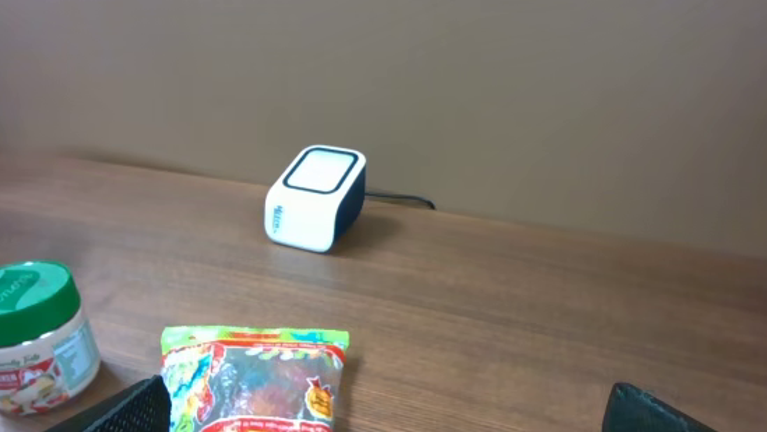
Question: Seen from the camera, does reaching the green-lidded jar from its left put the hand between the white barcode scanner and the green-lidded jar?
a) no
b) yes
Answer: a) no

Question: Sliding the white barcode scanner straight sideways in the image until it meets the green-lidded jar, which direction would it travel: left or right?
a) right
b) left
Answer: b) left

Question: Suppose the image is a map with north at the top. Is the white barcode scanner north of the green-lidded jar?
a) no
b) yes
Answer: b) yes

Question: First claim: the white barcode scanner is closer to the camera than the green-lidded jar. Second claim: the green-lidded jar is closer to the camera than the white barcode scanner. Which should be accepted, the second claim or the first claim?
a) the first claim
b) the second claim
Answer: b) the second claim

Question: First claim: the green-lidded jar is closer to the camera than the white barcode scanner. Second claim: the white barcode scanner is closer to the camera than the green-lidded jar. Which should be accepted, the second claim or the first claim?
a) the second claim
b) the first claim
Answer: b) the first claim

